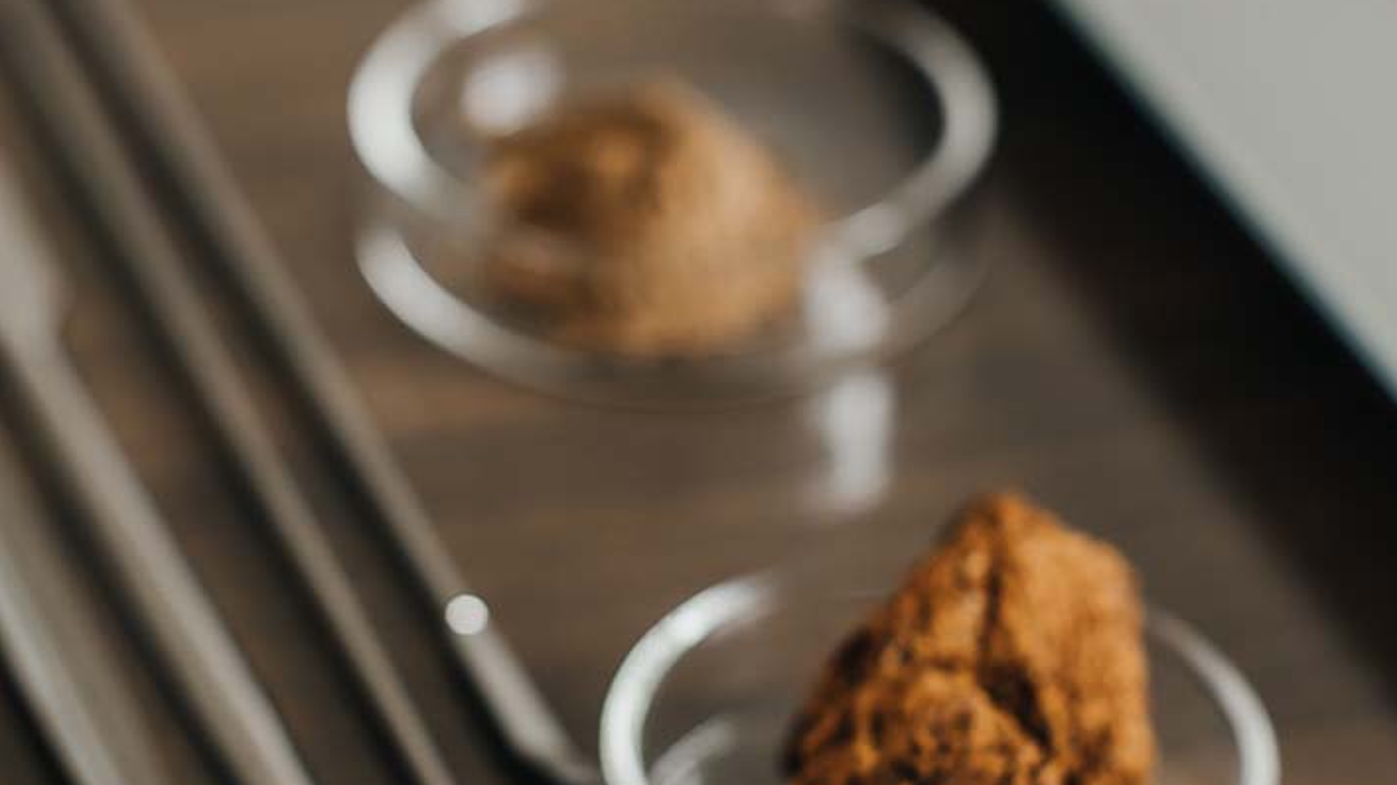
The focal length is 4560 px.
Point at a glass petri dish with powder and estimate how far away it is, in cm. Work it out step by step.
Position in the image: (671, 176)
Edges: (366, 172), (973, 182)
Size in the image = √((973 - 366)² + (182 - 172)²) = 607 px
Real size ≈ 6.2 cm
Depth = focal length × real size / size in the image = 4560 × 6.2 / 607 = 46.6 cm
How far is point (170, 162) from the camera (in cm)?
48.9
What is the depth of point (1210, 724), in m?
0.385
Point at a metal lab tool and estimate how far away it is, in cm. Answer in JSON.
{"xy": [208, 379], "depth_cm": 44.9}
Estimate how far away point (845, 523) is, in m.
0.435
